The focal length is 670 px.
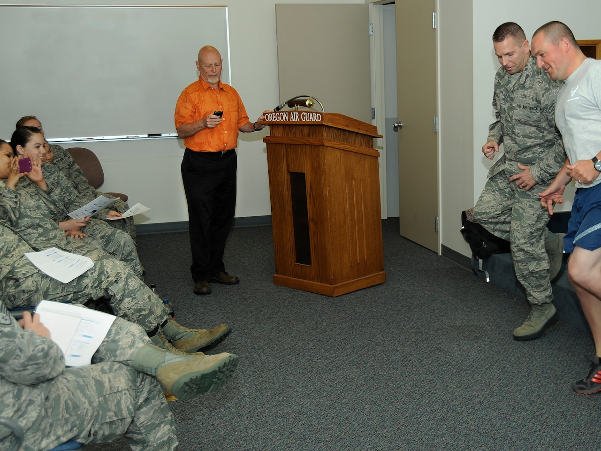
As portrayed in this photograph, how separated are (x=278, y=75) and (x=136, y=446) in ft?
16.8

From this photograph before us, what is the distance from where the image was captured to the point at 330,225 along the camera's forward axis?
14.5 feet

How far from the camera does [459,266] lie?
5056 millimetres

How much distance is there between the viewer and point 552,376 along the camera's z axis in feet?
10.1

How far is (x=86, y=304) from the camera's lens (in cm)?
324

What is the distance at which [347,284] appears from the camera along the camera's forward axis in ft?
14.9

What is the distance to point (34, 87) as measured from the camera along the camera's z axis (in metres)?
6.59

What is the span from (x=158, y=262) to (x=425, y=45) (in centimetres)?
283

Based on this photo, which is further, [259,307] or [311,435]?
[259,307]

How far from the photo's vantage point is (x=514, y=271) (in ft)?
12.9

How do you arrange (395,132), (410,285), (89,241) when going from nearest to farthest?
1. (89,241)
2. (410,285)
3. (395,132)

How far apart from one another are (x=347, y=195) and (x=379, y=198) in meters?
0.33

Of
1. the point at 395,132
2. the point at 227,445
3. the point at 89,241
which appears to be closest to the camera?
the point at 227,445

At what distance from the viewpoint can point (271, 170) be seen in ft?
15.7

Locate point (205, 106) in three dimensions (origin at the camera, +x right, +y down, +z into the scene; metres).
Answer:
(-0.66, -0.83, 4.83)

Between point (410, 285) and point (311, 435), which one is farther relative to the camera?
point (410, 285)

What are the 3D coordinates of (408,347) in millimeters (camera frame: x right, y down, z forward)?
(577, 655, 3543)

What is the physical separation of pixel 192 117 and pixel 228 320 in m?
1.53

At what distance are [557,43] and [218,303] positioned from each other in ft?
8.81

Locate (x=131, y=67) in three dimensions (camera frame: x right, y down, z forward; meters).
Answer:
(-1.62, -1.52, 6.72)

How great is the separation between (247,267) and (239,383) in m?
2.22

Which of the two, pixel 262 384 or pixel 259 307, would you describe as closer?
pixel 262 384

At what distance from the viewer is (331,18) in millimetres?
6654
